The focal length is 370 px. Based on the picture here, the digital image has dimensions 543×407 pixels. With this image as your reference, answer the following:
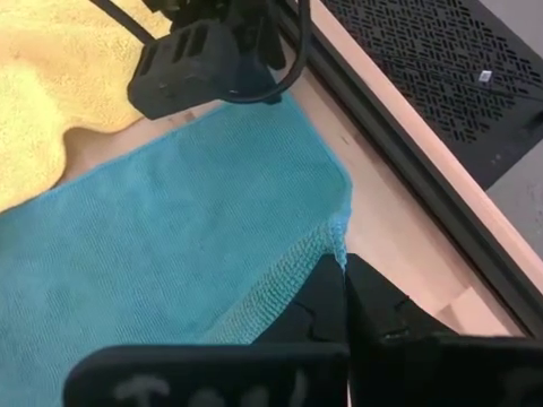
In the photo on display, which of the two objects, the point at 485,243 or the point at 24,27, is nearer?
the point at 485,243

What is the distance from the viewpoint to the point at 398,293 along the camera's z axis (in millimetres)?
76

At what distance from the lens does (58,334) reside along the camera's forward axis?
262 millimetres

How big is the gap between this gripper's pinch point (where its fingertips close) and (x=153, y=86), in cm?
12.4

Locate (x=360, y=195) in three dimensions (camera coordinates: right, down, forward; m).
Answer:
(0.066, -0.006, 0.269)

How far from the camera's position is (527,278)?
0.234m

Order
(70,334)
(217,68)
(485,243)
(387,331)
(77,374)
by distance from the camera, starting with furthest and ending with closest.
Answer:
1. (70,334)
2. (485,243)
3. (217,68)
4. (387,331)
5. (77,374)

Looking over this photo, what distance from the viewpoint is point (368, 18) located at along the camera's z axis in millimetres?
605

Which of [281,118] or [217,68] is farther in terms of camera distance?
[281,118]

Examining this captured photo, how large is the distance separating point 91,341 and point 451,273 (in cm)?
25.7

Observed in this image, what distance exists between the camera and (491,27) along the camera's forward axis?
0.585 meters

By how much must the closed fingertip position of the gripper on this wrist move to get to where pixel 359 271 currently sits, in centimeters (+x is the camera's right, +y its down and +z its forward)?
(0.3, -0.2, -1.8)

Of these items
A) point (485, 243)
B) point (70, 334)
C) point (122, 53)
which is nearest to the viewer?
point (485, 243)

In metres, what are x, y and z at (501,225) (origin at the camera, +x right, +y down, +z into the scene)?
(0.164, 0.016, 0.248)

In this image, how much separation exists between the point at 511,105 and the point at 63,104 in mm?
605

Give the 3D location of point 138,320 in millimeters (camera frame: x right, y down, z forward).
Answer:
(-91, 81, 260)

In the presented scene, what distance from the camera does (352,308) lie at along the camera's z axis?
3.09 inches

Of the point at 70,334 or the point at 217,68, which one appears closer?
the point at 217,68

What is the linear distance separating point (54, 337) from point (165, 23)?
9.95 inches

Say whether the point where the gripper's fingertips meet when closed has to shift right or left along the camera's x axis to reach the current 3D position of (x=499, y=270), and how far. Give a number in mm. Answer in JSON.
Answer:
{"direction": "right", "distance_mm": 137}

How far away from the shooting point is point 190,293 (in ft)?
0.856

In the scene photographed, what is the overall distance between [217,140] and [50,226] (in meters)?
0.136

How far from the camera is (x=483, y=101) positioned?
0.557m

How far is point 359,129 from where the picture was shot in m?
0.279

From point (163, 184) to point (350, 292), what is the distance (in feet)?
0.735

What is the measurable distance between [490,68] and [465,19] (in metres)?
0.097

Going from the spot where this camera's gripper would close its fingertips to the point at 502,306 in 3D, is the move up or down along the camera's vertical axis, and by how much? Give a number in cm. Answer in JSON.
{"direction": "down", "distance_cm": 5.4}
